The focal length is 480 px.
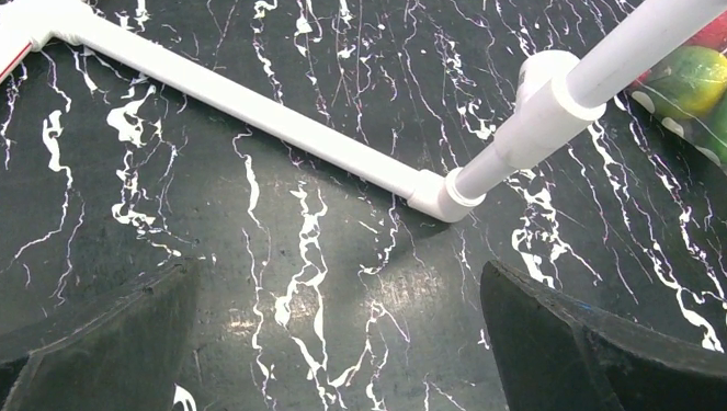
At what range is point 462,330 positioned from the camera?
1.235ft

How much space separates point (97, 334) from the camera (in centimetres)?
8.6

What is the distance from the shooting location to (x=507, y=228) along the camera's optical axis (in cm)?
42.4

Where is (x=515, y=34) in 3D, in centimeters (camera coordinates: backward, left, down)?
(-52.5, -16.7, -18.7)

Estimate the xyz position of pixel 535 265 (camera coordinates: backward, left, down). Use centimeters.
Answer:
(-41.8, -15.0, 5.3)

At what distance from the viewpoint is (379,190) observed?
1.331ft

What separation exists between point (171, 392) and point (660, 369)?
0.111m

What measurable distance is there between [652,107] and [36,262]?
1.924 ft

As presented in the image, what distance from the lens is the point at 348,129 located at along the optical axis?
1.381 feet

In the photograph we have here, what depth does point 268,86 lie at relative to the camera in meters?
0.417

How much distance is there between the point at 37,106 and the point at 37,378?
0.365 metres

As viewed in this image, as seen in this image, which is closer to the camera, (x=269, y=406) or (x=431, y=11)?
(x=269, y=406)

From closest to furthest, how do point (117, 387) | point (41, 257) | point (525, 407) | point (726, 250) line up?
point (117, 387), point (525, 407), point (41, 257), point (726, 250)

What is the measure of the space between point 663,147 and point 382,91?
316 millimetres

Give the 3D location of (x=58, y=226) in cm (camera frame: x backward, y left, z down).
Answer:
(-32.6, 21.7, 1.5)

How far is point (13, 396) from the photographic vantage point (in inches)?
2.53

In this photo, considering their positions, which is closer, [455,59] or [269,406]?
[269,406]

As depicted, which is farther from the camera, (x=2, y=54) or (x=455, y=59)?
(x=455, y=59)

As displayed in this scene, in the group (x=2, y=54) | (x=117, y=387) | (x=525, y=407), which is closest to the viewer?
(x=117, y=387)

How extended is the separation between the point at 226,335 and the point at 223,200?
104 millimetres

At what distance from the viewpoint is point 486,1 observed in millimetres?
534

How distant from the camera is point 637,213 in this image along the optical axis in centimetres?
47.1

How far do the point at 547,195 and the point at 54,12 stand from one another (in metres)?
0.447
